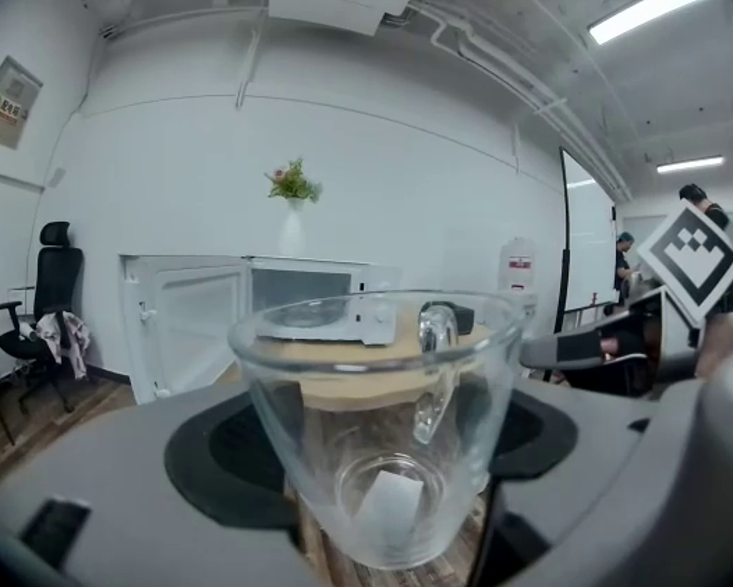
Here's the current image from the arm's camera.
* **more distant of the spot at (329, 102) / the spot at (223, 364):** spot at (329, 102)
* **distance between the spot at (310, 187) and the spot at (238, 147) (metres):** 1.020
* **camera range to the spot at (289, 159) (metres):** 1.203
